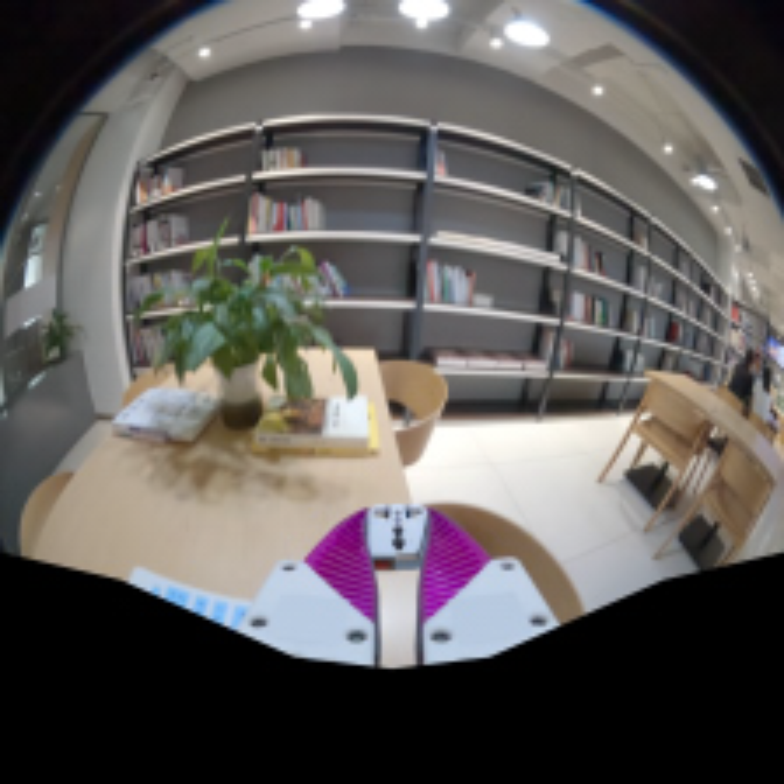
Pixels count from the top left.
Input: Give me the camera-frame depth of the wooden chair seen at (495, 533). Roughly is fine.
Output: 43 cm
